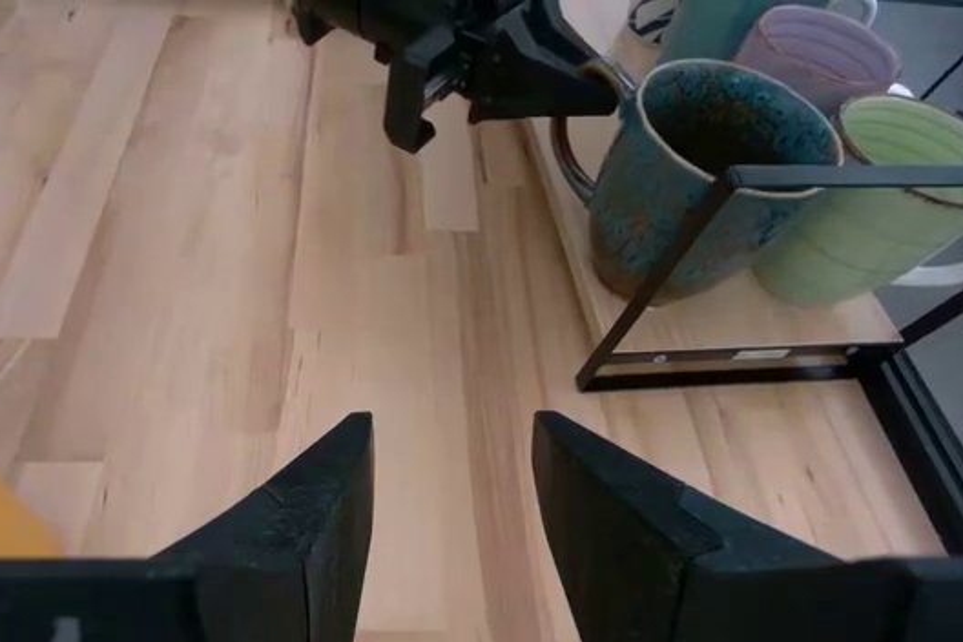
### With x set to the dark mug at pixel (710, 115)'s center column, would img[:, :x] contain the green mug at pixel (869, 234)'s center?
no

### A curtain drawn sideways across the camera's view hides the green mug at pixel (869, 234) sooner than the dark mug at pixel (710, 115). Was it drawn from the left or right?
right

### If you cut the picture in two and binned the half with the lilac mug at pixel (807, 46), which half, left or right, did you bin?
right

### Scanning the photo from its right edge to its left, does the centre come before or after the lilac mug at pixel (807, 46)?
after

